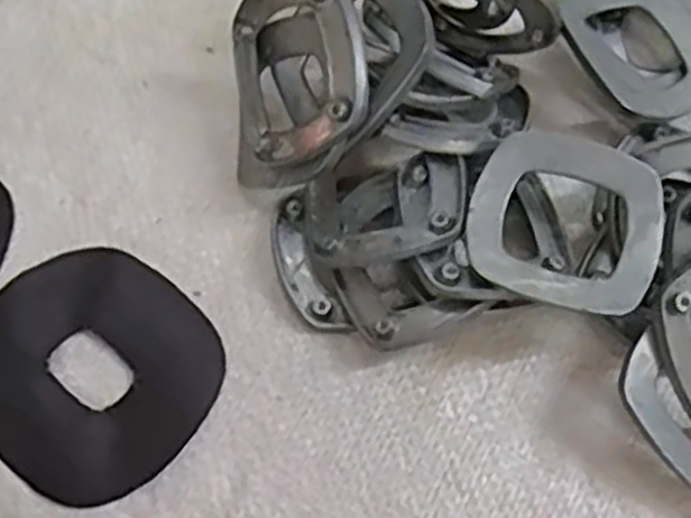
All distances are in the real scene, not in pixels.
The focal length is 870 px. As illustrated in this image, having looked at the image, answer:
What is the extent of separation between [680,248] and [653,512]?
87 millimetres

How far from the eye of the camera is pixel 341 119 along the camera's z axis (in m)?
0.275

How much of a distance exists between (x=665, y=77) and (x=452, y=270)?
12.1cm

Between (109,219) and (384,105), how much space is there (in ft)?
0.363

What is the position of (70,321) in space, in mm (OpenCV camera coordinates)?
(-93, 21, 301)

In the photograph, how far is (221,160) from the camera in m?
0.325

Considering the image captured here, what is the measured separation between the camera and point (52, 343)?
0.298 metres

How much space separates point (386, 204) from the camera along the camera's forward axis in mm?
304

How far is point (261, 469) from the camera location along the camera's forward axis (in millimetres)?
284

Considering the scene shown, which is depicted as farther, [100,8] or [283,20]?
[100,8]

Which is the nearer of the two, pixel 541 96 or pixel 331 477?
pixel 331 477

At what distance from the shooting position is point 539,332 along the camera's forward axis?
0.300 meters

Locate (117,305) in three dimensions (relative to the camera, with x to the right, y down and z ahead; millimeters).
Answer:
(-78, 16, 303)

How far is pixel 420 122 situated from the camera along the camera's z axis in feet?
0.983

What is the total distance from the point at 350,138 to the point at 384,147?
1.86 inches

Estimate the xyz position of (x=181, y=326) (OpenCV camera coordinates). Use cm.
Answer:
(-5.6, 2.3, 30.1)

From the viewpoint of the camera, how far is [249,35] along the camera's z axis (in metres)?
0.305

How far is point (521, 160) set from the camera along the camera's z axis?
11.19 inches

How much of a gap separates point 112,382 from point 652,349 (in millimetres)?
177

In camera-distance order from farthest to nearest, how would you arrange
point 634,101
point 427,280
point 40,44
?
point 40,44, point 634,101, point 427,280

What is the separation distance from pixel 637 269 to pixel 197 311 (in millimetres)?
148

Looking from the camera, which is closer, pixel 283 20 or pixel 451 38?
pixel 283 20

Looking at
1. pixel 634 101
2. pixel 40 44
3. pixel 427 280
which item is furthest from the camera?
pixel 40 44
